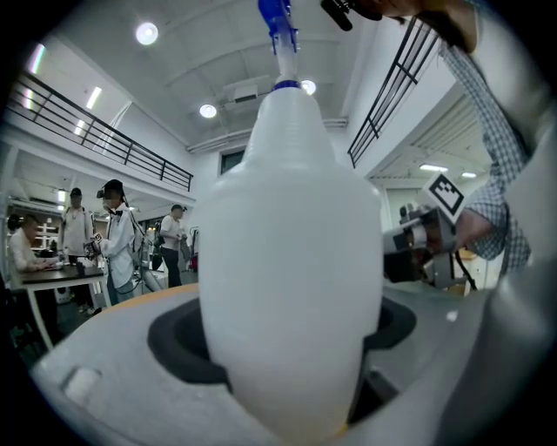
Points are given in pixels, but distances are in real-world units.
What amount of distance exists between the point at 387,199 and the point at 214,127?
222.52 inches

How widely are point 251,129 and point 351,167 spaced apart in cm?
301.4

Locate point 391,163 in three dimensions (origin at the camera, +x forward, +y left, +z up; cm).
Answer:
(229.0, -246.4, 132.0)

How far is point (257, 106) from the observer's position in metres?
2.92

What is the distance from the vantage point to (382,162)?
2019 mm

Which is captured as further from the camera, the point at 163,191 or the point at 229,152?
the point at 229,152

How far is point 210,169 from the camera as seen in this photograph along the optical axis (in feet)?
11.79

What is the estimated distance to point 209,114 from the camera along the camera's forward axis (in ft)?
8.42

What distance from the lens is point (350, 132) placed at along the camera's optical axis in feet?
9.88

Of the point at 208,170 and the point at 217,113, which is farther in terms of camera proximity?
the point at 208,170

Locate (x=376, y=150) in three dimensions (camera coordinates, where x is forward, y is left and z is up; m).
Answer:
(2.027, -1.840, 1.392)

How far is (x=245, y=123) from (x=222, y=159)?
137.0 cm

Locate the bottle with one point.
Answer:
(286, 253)

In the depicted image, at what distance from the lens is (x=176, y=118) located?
8.161 ft

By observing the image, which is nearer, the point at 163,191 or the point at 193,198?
the point at 163,191

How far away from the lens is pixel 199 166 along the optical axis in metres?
3.62

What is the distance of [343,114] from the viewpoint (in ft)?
9.57

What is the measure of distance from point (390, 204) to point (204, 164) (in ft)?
18.60
